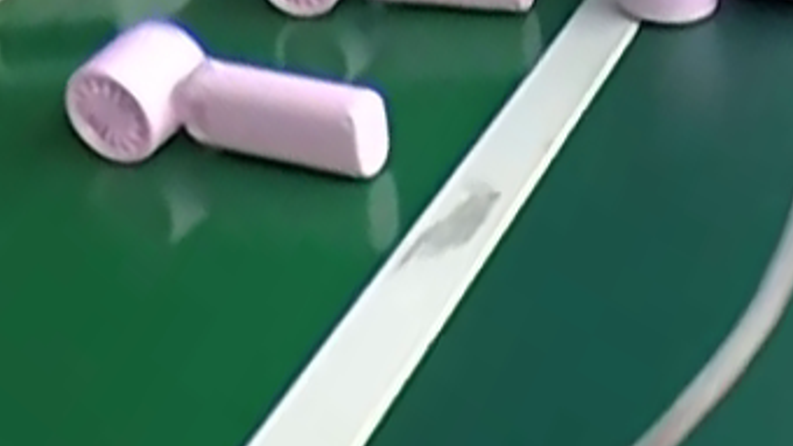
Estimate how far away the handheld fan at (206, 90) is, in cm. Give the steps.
Opposite edges: (64, 88), (386, 111)
Actual span ≈ 16.2 cm
Apparent span = √((386 − 64)² + (111 − 88)²) = 323 px
Focal length ≈ 1400 px
Distance from the camera = focal length × actual span / apparent span = 1400 × 16.2 / 323 = 70.2 cm
